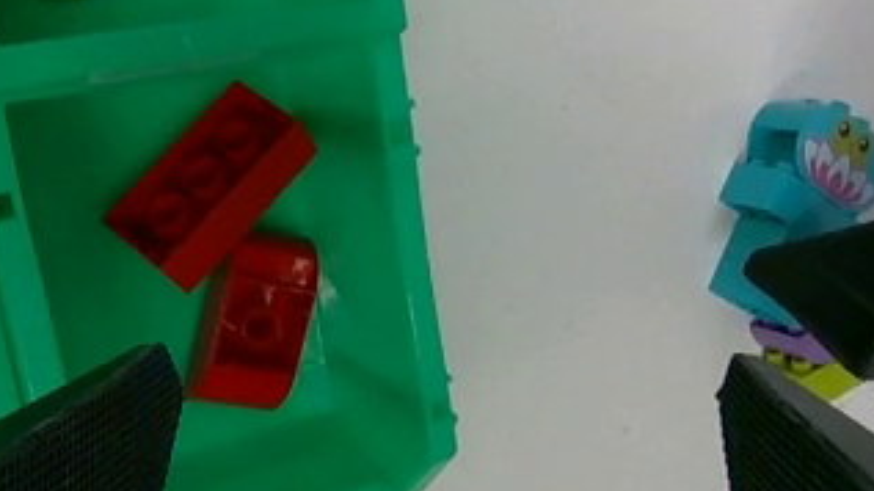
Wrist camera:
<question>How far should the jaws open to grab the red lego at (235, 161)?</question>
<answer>about 36 mm</answer>
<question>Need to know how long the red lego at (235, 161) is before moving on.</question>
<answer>about 63 mm</answer>
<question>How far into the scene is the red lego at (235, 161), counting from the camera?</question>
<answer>about 345 mm</answer>
